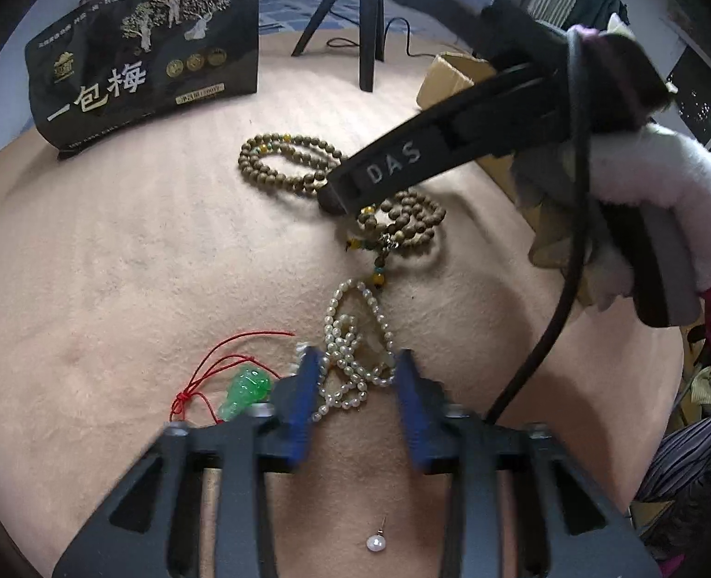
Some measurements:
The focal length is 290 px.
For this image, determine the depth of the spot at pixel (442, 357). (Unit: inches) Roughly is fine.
6 inches, roughly.
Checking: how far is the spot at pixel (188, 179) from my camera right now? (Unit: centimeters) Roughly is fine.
That's 16 centimeters.
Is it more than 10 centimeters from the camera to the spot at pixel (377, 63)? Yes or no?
yes
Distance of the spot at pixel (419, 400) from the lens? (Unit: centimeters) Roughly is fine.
8 centimeters from the camera.
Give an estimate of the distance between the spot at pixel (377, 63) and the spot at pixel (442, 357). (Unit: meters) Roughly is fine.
I get 0.38 meters.
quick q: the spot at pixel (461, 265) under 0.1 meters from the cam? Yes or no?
no
